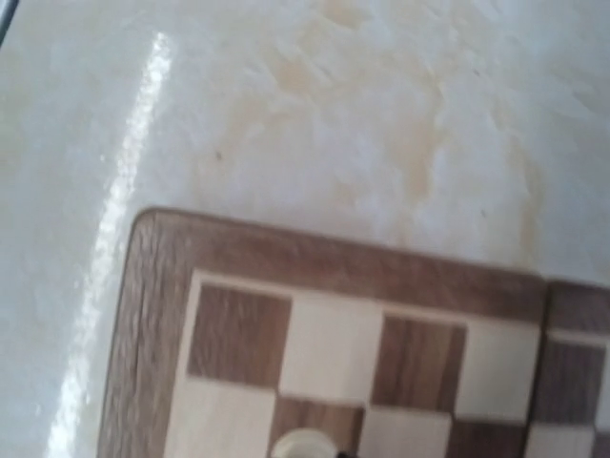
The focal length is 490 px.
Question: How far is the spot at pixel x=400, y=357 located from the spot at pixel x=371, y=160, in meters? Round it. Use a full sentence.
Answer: The Euclidean distance from the spot at pixel x=400, y=357 to the spot at pixel x=371, y=160 measures 0.07 meters.

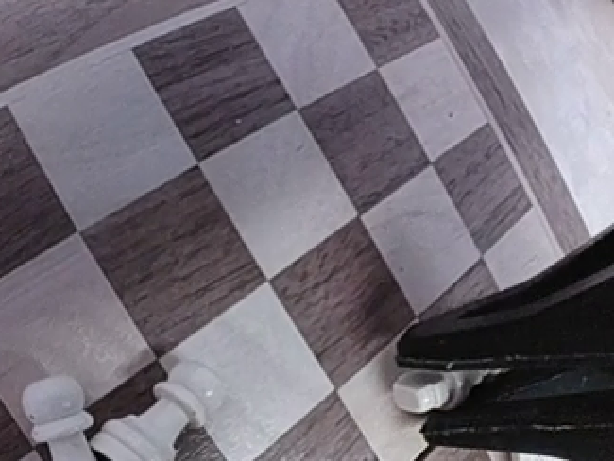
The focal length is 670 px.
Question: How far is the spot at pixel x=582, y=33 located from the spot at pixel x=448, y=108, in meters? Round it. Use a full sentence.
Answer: The Euclidean distance from the spot at pixel x=582, y=33 to the spot at pixel x=448, y=108 measures 0.15 meters.

